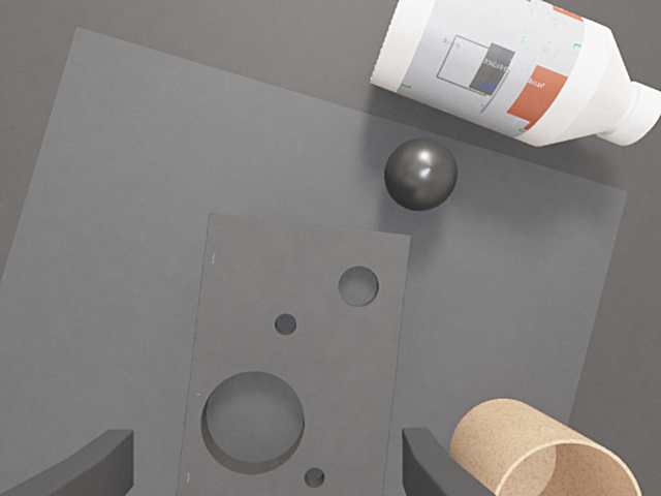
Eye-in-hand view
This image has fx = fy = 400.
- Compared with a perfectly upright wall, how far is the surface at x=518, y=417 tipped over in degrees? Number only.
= 4
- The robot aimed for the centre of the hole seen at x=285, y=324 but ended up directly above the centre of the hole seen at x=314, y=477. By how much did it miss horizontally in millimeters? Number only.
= 69
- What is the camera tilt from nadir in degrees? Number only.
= 3
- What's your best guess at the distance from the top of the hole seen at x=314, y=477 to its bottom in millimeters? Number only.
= 7
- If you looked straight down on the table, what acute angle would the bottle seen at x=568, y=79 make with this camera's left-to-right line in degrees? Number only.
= 20
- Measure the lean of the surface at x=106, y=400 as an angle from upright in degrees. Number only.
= 90
